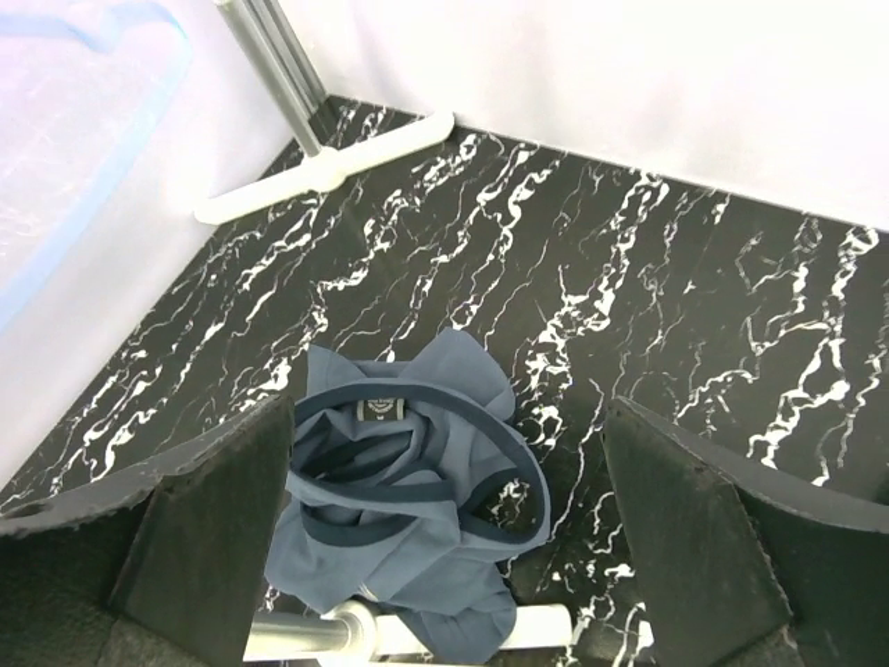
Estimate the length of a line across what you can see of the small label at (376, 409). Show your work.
Physical size ≈ 4.0 cm
Opposite edges: (357, 409), (403, 409)
Size in the image = 403 − 357 = 46 px
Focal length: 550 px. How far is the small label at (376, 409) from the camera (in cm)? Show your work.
Depth = focal length × physical size / size in the image = 550 × 4.0 / 46 = 47.8 cm
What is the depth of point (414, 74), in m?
0.70
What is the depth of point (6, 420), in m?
0.64
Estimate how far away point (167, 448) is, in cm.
60.9
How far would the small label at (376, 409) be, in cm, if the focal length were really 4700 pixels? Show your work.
Depth = focal length × physical size / size in the image = 4700 × 4.0 / 46 = 408.7 cm
